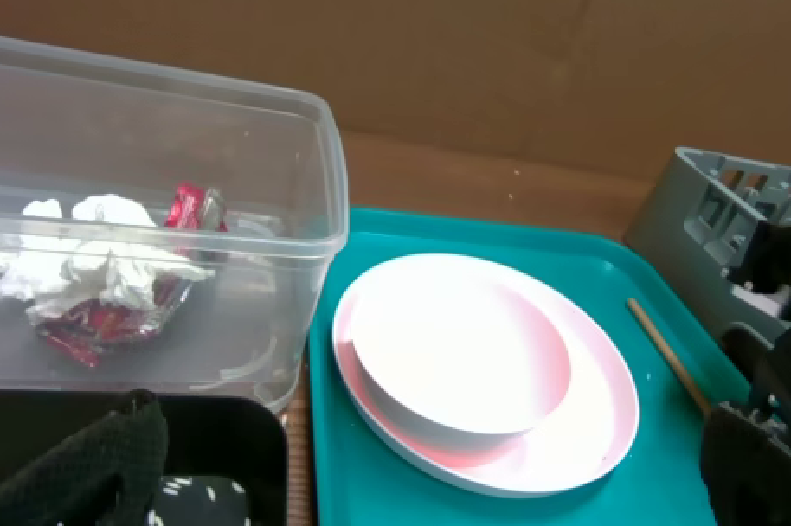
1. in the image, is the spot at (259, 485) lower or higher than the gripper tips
Lower
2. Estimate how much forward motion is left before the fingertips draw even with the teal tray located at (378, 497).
About 0.106 m
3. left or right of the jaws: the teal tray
Left
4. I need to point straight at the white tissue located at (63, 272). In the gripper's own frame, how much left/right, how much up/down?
Left: 0.145 m / down: 0.041 m
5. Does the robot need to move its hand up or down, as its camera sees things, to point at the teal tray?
Down
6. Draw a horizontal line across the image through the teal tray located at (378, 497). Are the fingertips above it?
Yes
